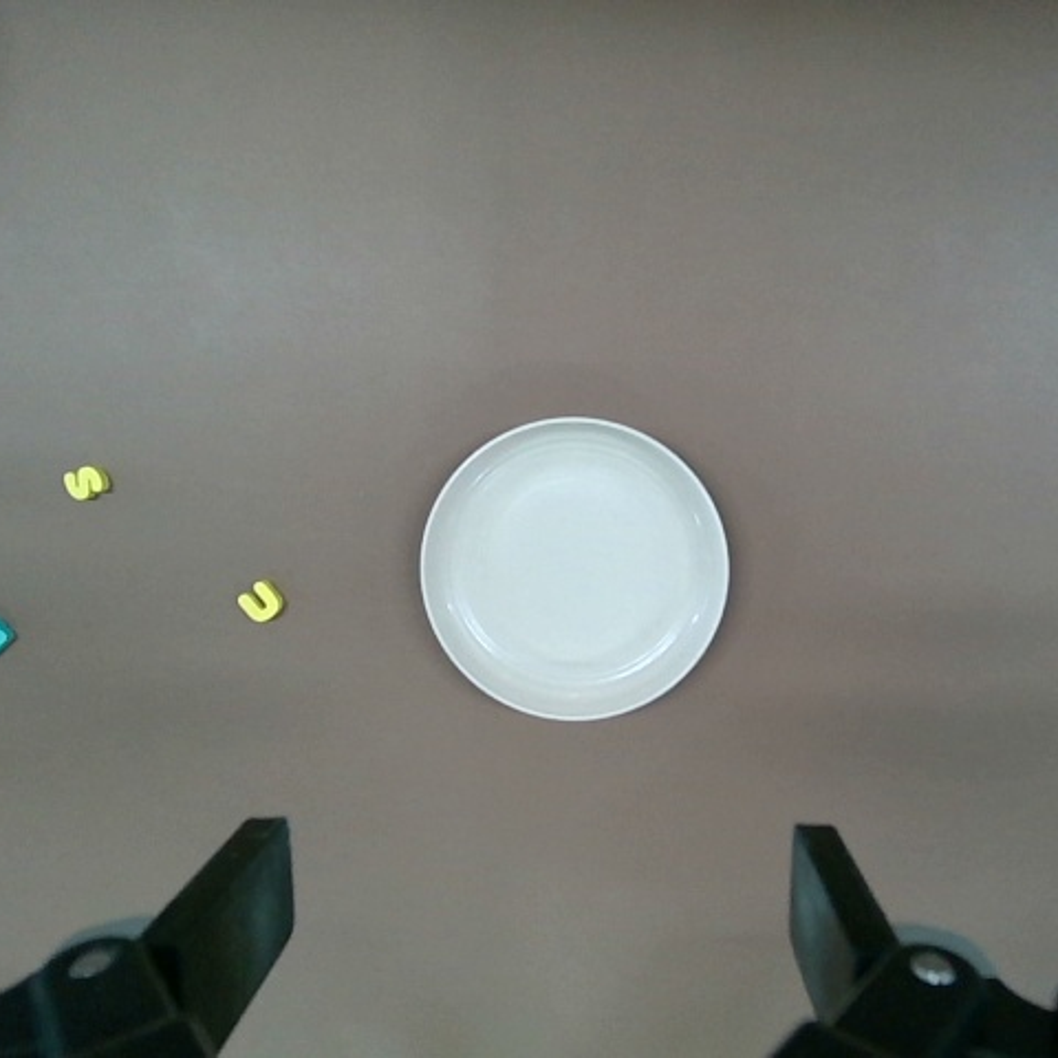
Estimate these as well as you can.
### Estimate the plate at (571, 571)'s real width, not how big it looks in the image. Report lengths in centimeters.
19.8 centimeters

### From this vantage point, how far off is the plate at (571, 571), in centimeters?
57.0 centimeters

